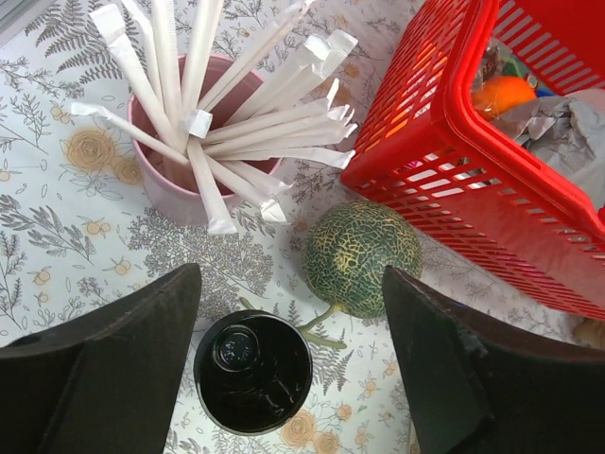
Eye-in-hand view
What is the separation between the fingertips and the black cup? Tell me briefly.
Distance is 22.5 cm.
